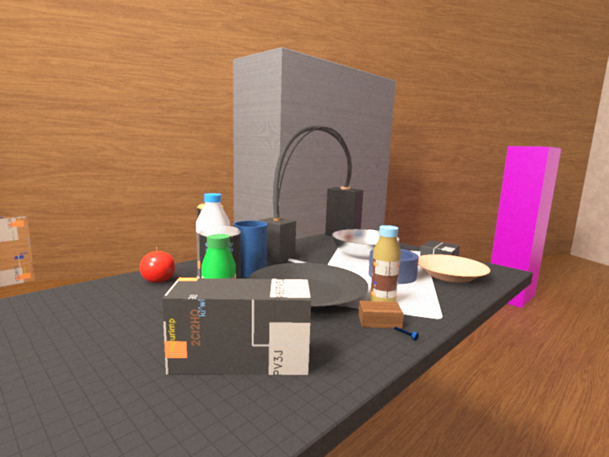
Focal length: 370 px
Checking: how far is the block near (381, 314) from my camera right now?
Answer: about 537 millimetres
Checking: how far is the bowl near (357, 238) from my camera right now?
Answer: about 981 millimetres
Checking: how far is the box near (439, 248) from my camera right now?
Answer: about 900 millimetres
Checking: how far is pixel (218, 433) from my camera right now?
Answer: about 332 millimetres
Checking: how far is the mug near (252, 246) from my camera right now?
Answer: about 721 millimetres
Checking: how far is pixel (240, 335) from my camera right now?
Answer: about 408 millimetres
